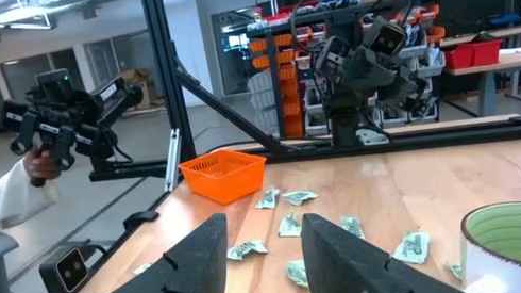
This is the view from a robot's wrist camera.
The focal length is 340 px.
How far do I need to slide sideways to line up with the cup @ (516, 231)? Answer: right by 20.2 cm
Ignoring left-right and up-down, how far ahead of the fingers along the approach axis is the cup @ (516, 231)? Answer: about 12.5 cm
Q: Based on the wrist camera image, which vertical direction must the end effector shift to point directly at the cup @ (516, 231)? Answer: down
